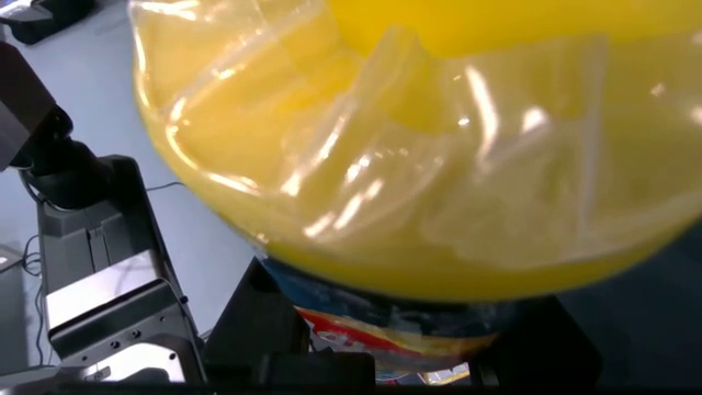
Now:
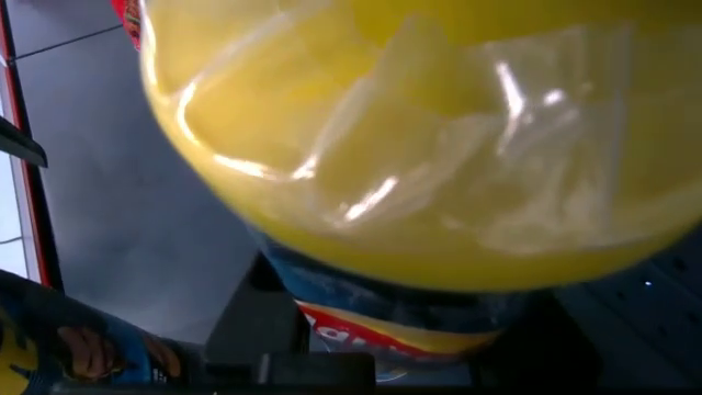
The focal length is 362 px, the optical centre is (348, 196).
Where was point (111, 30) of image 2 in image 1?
out of view
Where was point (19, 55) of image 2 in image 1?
out of view
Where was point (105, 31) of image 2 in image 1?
out of view
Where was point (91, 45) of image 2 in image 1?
out of view
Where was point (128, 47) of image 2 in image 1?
out of view
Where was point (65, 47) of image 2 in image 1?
out of view
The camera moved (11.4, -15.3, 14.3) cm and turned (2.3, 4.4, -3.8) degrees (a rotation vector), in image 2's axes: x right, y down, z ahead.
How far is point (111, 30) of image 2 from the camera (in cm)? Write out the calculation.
In image 1: out of view, so can't triangulate
Depth ~ 43.4 cm
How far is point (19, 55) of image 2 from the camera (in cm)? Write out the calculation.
In image 1: out of view, so can't triangulate
Depth ~ 40.4 cm
